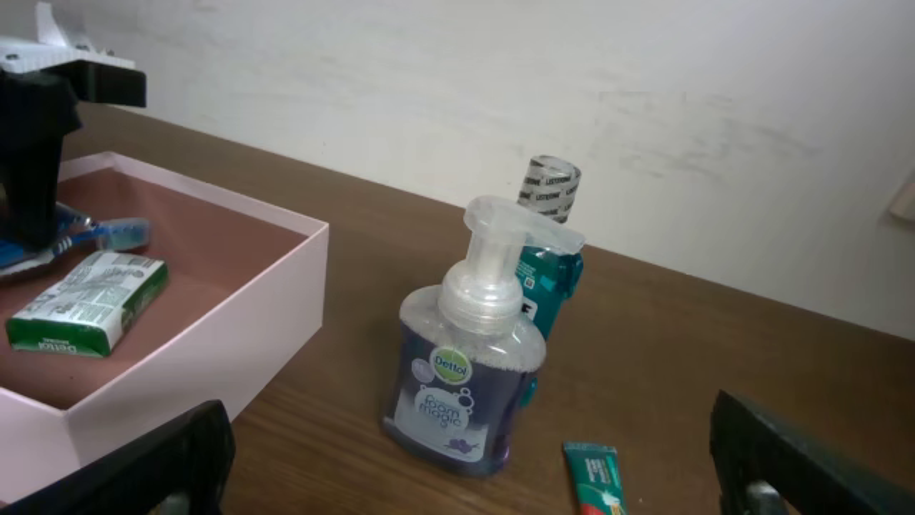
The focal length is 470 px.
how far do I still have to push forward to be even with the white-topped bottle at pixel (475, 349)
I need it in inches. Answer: It's 4.7 inches.
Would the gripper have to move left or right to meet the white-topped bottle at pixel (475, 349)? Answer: For the white-topped bottle at pixel (475, 349), it's right.
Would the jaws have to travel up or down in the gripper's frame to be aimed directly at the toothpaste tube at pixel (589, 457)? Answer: In the end effector's frame, the vertical direction toward the toothpaste tube at pixel (589, 457) is down.
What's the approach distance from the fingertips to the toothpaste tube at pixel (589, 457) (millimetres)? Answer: The toothpaste tube at pixel (589, 457): 147 millimetres.
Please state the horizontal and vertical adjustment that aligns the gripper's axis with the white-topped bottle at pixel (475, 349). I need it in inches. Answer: The gripper should go 0.4 inches to the right and 2.6 inches down.
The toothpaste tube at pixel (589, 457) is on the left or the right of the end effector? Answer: Right!
